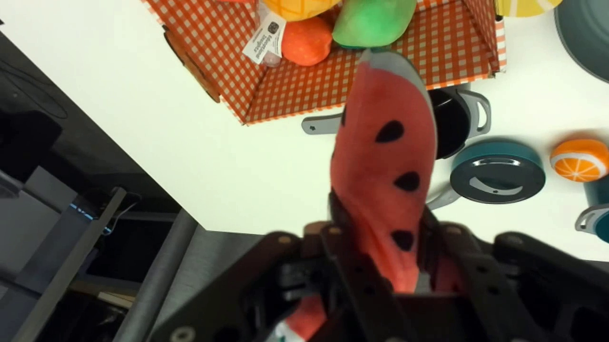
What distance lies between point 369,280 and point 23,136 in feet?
8.53

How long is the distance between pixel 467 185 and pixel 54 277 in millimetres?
2678

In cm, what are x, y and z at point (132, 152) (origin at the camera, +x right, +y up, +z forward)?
(-35.4, 4.1, 71.3)

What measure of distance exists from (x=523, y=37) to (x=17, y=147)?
2530 mm

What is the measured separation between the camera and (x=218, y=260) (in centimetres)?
107.0

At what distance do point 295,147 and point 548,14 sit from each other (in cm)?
36.0

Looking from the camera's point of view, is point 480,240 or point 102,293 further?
point 102,293

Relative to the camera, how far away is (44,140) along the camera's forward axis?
7.089ft

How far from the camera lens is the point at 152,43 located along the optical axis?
18.23 inches

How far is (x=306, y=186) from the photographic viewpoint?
658 mm

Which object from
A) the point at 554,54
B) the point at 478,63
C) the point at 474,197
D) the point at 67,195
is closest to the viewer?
the point at 478,63

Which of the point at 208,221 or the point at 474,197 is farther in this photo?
the point at 208,221

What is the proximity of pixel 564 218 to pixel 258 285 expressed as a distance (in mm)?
624

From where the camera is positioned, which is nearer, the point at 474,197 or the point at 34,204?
the point at 474,197

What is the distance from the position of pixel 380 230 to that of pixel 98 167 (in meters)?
2.95

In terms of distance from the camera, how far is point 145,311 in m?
1.04

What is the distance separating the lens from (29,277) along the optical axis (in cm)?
230.1

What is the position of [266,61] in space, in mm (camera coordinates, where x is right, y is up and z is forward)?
(-45, 128, 401)

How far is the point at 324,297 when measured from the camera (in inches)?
4.51

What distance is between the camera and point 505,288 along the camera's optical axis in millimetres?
90

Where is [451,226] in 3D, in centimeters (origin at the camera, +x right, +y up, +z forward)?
(5.4, -2.0, 12.9)

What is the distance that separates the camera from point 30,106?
2.16 meters

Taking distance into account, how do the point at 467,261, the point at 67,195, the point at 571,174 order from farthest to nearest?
1. the point at 67,195
2. the point at 571,174
3. the point at 467,261
